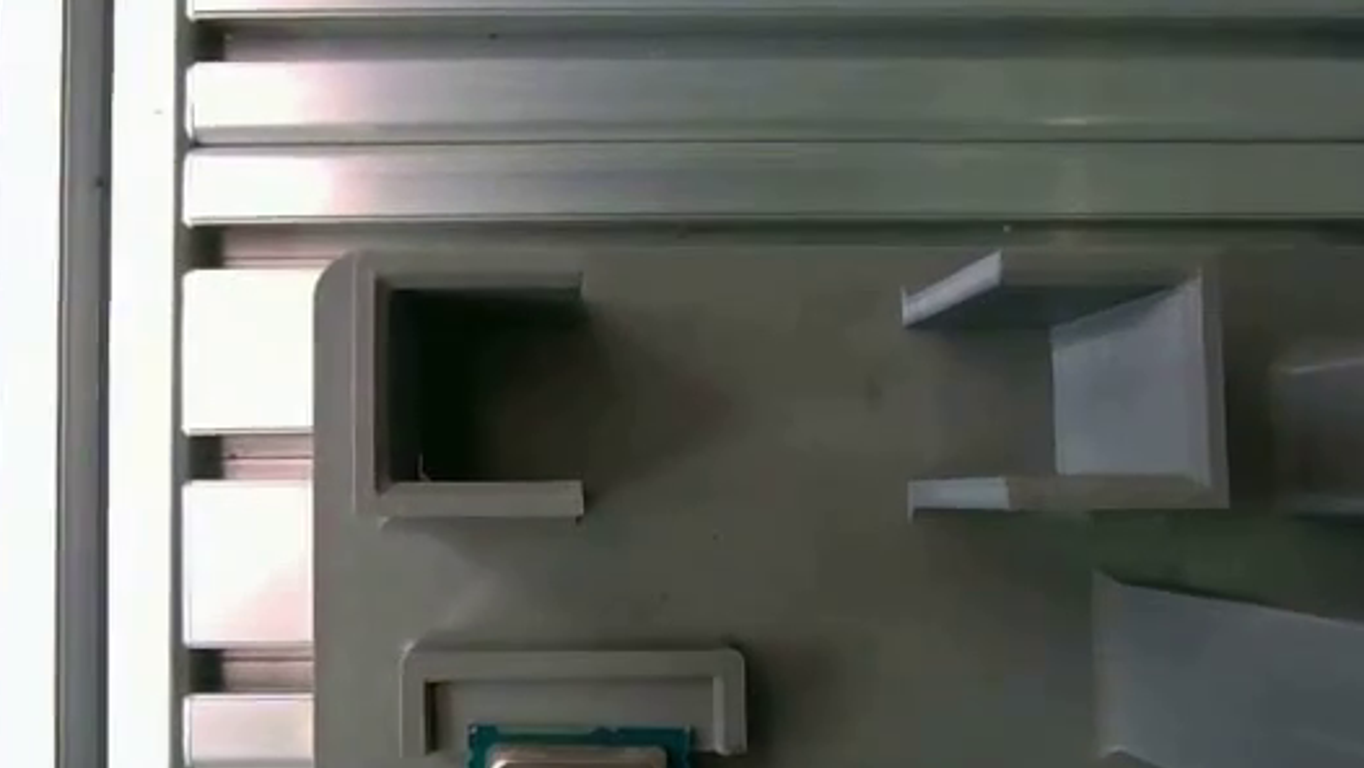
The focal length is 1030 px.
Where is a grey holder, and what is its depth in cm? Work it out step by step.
Location: (1131, 323)
Opposite edges: (1062, 251), (1068, 508)
Span in pixels = √((1068 - 1062)² + (508 - 251)²) = 257 px
Physical span ≈ 3.8 cm
Depth = focal length × physical span / span in pixels = 1030 × 3.8 / 257 = 15.2 cm
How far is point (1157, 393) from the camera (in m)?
0.157
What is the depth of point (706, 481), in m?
0.186
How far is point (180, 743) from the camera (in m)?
0.192
